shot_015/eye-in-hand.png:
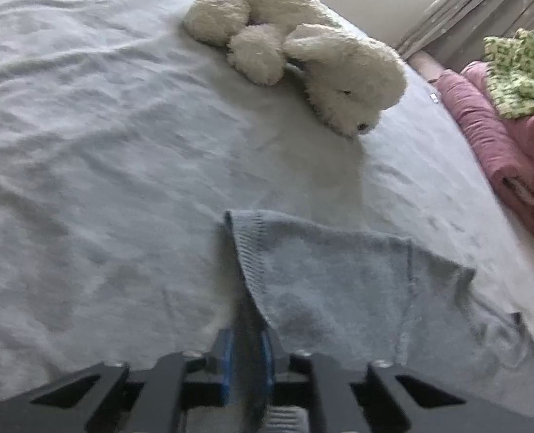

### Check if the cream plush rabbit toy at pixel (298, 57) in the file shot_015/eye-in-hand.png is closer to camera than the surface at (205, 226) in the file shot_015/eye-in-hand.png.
no

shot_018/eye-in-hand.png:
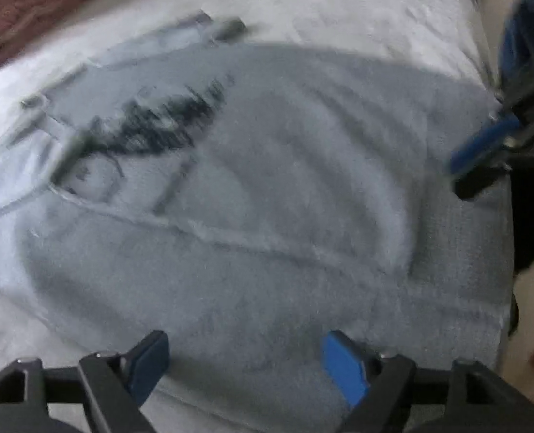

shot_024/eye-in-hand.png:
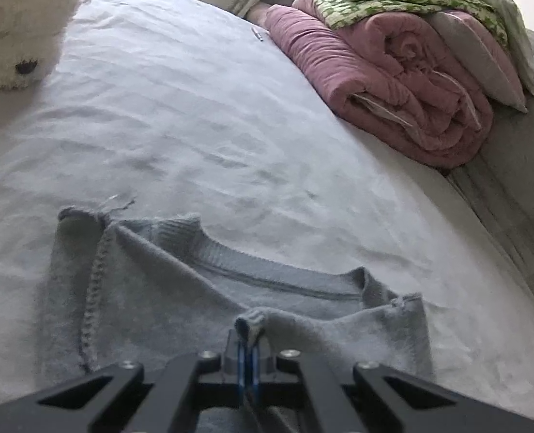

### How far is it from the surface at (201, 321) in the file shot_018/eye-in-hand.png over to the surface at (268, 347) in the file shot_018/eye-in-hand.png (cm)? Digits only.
3.6

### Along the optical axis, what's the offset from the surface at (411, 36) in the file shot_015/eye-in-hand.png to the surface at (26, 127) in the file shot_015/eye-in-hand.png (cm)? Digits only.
-164.2

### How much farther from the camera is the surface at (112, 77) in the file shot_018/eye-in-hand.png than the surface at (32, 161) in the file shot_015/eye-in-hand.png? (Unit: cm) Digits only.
22.4

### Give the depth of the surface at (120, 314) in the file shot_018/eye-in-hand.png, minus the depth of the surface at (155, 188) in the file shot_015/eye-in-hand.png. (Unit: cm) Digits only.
-2.9

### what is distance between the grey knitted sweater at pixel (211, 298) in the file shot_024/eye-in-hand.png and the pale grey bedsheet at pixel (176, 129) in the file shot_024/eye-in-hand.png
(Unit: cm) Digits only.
19.0

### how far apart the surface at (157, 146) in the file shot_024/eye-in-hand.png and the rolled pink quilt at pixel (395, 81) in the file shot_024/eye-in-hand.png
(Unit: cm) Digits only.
63.5

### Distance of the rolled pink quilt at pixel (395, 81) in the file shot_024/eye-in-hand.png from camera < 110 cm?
yes

